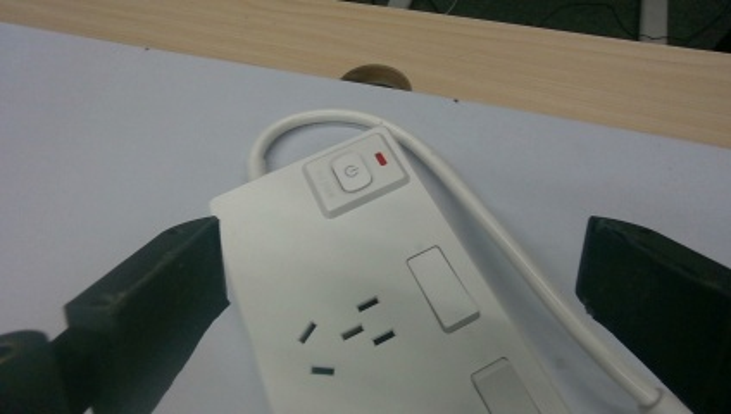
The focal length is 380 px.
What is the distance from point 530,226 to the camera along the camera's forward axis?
0.168 m

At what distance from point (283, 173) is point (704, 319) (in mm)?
138

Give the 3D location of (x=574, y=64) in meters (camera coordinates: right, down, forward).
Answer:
(0.136, -0.092, 0.240)

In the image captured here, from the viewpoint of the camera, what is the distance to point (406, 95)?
20.6cm

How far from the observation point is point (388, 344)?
12.6 cm

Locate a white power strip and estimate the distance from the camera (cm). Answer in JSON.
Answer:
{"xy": [380, 292], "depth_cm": 13.4}

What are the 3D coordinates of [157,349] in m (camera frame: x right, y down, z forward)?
(-0.038, 0.026, 0.068)

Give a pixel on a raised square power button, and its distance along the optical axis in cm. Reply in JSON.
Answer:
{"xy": [350, 175], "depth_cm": 15.4}

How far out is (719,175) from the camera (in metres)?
0.173

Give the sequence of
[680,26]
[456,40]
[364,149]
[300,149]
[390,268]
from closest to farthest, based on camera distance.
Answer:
[390,268], [364,149], [300,149], [456,40], [680,26]

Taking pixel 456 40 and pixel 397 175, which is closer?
pixel 397 175

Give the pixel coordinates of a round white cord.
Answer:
(495, 232)

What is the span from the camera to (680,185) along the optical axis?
0.172 metres

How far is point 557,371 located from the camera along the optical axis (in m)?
0.140

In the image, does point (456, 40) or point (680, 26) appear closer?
point (456, 40)

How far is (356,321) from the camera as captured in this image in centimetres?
13.0

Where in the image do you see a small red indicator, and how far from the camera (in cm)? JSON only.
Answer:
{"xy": [383, 157], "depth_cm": 15.8}

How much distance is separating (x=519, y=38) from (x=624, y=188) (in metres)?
0.135

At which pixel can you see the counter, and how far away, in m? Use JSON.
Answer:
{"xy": [550, 66], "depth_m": 0.241}

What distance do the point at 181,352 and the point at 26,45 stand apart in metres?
0.296

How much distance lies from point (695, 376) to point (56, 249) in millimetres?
238

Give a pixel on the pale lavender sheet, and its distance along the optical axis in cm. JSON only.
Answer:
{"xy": [112, 130], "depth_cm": 21.2}

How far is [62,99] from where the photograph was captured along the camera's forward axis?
0.227 metres
